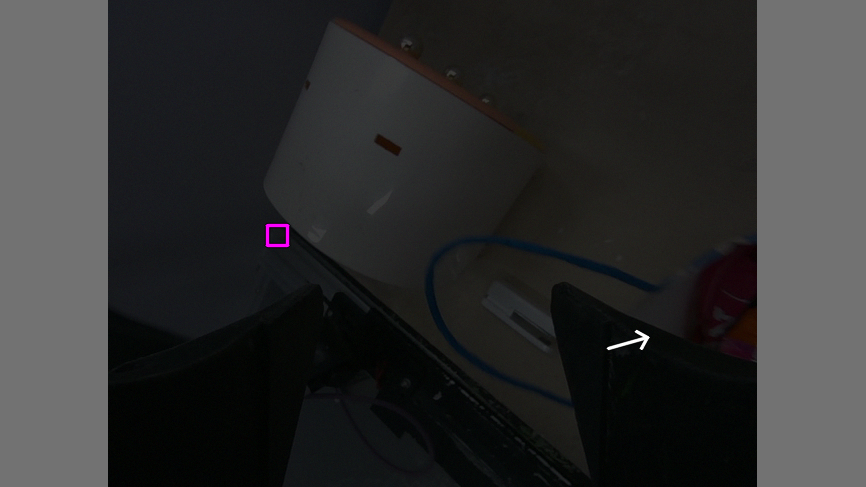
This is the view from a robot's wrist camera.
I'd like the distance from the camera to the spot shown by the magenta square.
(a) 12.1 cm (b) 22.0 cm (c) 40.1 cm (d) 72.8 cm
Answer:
(d) 72.8 cm
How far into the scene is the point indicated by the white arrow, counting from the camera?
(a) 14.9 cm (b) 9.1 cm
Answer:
(b) 9.1 cm
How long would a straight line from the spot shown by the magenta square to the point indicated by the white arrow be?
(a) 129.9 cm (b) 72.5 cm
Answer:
(b) 72.5 cm
